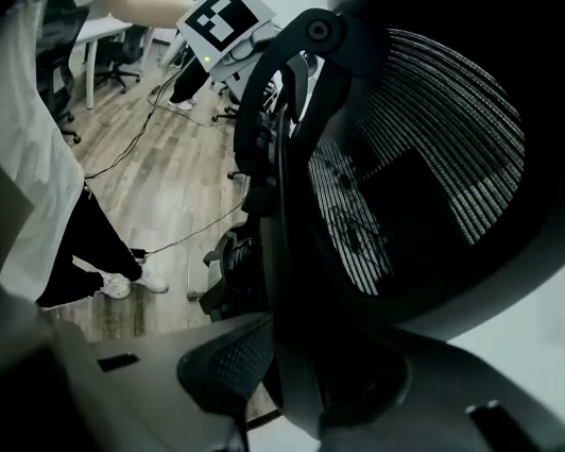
Given the spot at <153, 255> and the spot at <230, 124>, return the one farther from the camera. Answer: the spot at <230, 124>
Range to the spot at <227, 190>, in feet? Spell it out. Answer: four feet
What is the distance between the camera and the spot at <178, 136>, in feet? Spell it out. Answer: four feet
Tell me how far into the scene the spot at <185, 137> sits, measured from the camera. [feet] Spell it out. Answer: four feet
Length of the straight line joining the spot at <153, 255> and the spot at <230, 124>, in feet? Spell it out. Answer: six feet
Compute the norm of the vector from the spot at <185, 137> to the spot at <213, 180>. [feet] Spell it out. Answer: two feet
Depth reading at the spot at <181, 176>, in feet? Spell it out. Answer: four feet
